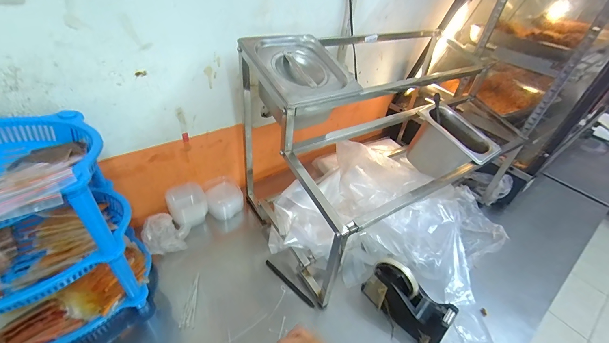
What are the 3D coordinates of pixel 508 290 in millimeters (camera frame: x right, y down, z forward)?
(458, 268, 636)

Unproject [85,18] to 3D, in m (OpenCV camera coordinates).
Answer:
(-0.315, -0.220, 0.407)

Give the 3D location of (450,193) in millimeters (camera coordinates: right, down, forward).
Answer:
(369, 56, 713)

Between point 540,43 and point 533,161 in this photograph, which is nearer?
point 540,43

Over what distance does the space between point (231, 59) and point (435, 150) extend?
50.6cm

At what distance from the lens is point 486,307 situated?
587 millimetres

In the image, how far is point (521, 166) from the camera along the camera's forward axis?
0.779 meters

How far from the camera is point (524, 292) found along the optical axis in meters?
0.644

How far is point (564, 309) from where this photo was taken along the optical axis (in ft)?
5.013

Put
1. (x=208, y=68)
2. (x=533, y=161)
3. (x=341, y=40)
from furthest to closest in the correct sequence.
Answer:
(x=533, y=161) → (x=341, y=40) → (x=208, y=68)

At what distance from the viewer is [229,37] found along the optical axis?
546 millimetres

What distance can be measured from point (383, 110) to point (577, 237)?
0.665 meters

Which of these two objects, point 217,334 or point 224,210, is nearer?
point 217,334

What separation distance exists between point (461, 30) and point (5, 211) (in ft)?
3.338

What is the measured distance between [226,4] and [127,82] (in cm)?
22.0

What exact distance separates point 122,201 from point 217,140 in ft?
0.804

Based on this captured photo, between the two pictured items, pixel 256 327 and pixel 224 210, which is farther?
pixel 224 210

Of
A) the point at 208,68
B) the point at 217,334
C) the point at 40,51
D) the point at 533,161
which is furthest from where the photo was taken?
the point at 533,161

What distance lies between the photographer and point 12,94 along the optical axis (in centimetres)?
40.3

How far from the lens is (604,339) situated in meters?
1.437

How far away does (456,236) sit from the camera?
25.89 inches

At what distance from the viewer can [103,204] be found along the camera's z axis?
49.9 cm

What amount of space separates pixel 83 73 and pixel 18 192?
0.231 metres
